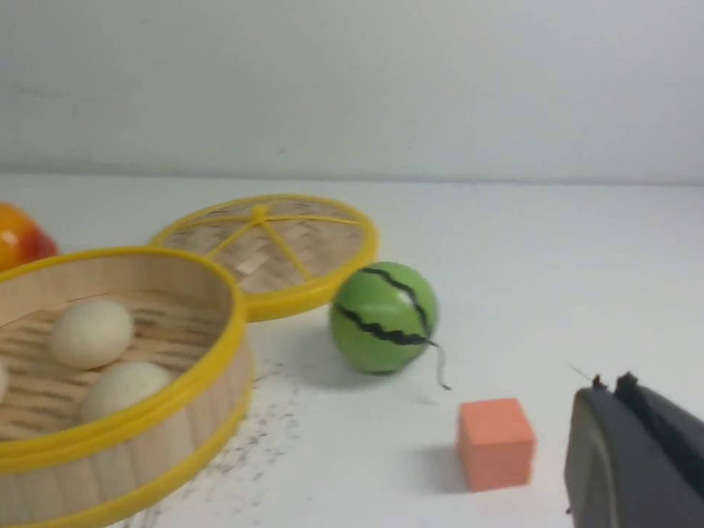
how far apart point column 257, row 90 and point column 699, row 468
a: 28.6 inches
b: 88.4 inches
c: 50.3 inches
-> a
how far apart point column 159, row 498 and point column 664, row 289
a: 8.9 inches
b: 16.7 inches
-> b
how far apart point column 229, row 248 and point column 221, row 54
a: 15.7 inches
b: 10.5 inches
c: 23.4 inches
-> b
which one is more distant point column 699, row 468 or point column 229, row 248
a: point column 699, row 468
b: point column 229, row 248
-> b
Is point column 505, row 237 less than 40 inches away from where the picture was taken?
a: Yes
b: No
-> a
